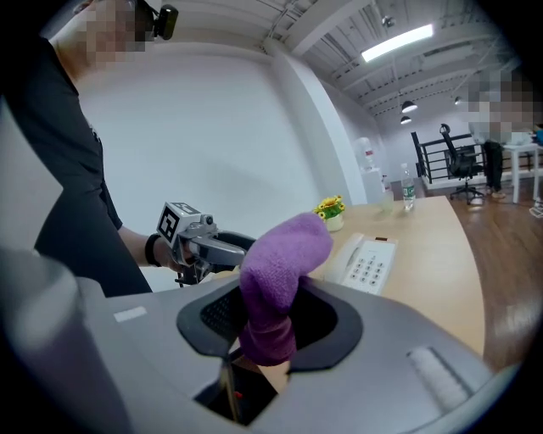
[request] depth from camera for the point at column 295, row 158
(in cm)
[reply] I'd say 112.9 cm.
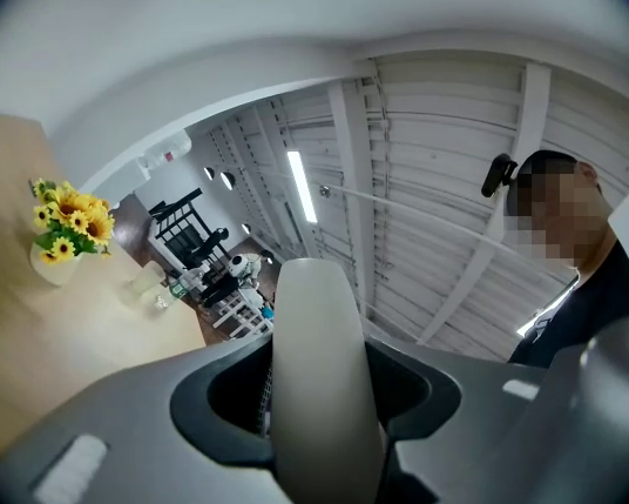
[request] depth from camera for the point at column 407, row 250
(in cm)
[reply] I'd say 244.3 cm.
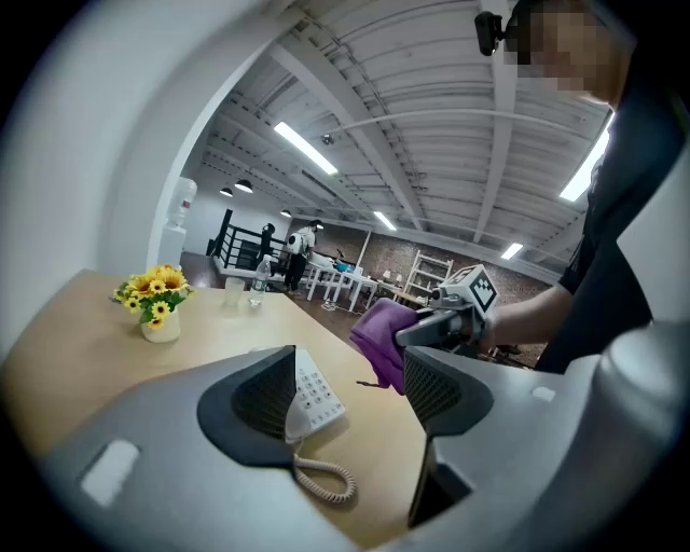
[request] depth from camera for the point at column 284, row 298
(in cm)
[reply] I'd say 89.8 cm.
